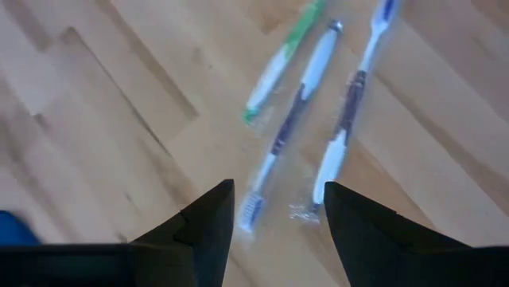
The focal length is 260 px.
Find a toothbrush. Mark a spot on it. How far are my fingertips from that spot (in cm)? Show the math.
Where the fingertips would meet: pixel (280, 191), depth ≈ 11.0 cm
Toothbrush: pixel (322, 53), depth ≈ 21.1 cm
Ahead = object depth - fingertip depth = 21.1 - 11.0 = 10.1 cm
Right of the fingertips ≈ 4.4 cm
Down from the fingertips ≈ -9.5 cm
Total distance = √(ahead² + right² + down²) = √(10.1² + 4.4² + (-9.5)²) = 14.5 cm
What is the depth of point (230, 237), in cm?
9.7
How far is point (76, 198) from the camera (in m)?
0.240
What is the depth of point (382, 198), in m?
0.201
